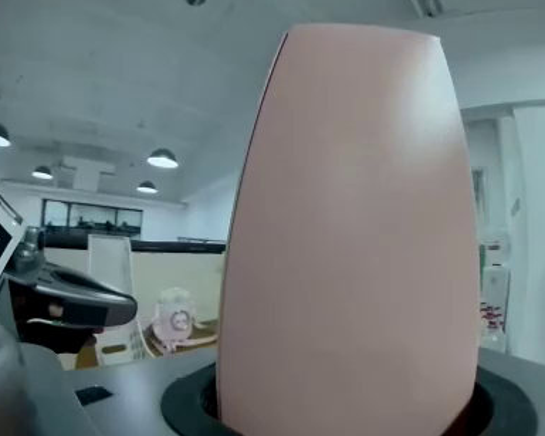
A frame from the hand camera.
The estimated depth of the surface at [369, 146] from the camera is 61 millimetres.
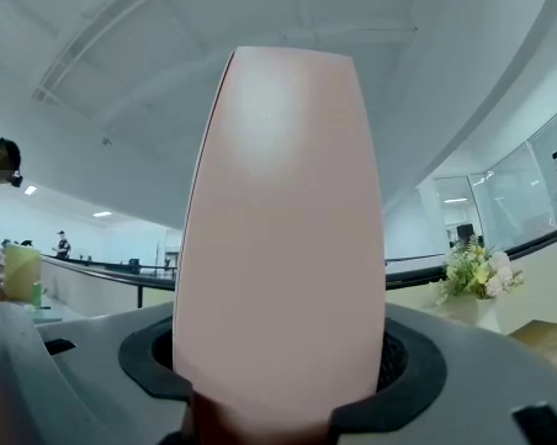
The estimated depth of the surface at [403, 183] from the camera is 2952 millimetres.
